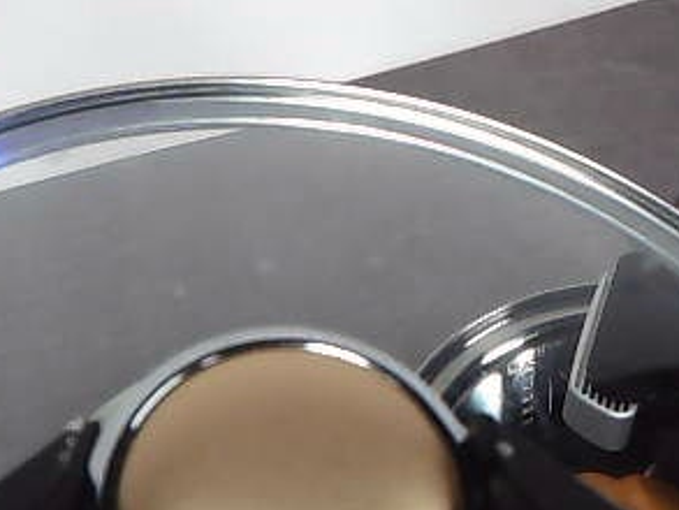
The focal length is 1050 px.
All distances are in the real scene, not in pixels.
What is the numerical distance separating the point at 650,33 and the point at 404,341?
41.3cm

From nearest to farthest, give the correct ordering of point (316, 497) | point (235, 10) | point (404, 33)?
point (316, 497), point (235, 10), point (404, 33)

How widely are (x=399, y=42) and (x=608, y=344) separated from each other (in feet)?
2.27

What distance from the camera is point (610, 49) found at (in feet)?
2.98

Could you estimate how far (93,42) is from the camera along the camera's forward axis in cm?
82.9

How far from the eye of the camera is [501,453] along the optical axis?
4.64 inches

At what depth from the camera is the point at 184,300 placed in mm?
743

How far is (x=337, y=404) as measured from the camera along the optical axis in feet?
0.37

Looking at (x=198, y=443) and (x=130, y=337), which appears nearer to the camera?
(x=198, y=443)

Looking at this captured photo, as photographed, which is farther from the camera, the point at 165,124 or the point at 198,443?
the point at 165,124

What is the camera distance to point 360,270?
2.398 ft

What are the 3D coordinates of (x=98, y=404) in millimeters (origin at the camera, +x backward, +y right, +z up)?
(-680, -157, -98)

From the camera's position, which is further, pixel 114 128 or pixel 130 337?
pixel 130 337

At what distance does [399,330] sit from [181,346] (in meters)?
0.15

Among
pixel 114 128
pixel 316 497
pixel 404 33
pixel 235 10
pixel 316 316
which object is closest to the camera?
pixel 316 497

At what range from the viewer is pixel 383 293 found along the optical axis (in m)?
0.71

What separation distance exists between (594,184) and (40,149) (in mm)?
102

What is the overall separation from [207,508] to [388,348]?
22.06 inches

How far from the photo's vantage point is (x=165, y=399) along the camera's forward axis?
11.3cm

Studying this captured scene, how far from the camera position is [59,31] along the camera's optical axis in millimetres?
815

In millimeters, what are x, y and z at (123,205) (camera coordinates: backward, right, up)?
(-841, -174, 40)

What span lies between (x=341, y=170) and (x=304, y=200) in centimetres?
4.2

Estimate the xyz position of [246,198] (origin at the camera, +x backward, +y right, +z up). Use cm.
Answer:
(-81.7, -7.2, 4.4)
